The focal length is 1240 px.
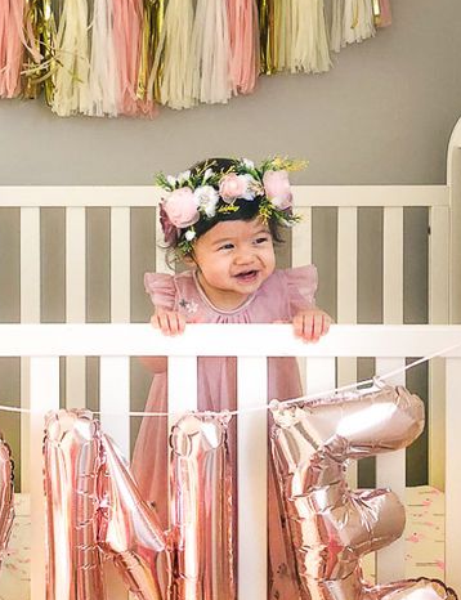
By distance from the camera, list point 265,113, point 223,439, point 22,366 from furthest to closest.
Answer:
point 265,113, point 22,366, point 223,439

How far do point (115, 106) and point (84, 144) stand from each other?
0.41 ft

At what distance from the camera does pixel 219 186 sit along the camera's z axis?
166 cm

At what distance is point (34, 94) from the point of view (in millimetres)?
2355

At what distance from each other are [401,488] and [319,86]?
114cm

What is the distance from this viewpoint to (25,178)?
7.94 feet

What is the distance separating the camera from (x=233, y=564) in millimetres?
1455

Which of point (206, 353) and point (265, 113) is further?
point (265, 113)

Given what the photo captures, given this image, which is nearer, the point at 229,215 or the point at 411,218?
the point at 229,215

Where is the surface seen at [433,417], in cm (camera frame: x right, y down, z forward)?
(39, 22, 242)

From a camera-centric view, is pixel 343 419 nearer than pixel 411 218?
Yes

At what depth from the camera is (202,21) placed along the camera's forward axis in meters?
2.32

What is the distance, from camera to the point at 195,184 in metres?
1.68

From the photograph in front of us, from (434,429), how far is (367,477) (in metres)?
0.18

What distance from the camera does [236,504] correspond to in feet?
4.77

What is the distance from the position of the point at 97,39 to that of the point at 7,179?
335mm

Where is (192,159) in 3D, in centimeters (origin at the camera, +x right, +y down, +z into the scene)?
(-7, -28, 243)

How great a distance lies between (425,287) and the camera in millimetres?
2473

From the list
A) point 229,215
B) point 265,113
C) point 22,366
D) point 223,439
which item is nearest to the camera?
point 223,439

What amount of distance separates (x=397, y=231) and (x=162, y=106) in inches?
20.1

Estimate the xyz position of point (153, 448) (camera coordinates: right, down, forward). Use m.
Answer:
(-0.11, 0.20, 1.71)

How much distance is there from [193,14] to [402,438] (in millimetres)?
1178

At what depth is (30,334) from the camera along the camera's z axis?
140cm
